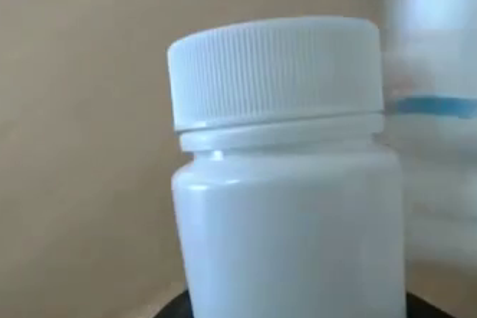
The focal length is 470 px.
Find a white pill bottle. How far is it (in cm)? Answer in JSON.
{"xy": [286, 233], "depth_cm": 7.0}
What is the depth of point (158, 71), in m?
0.135
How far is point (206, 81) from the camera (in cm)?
7.3
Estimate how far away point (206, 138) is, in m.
0.075
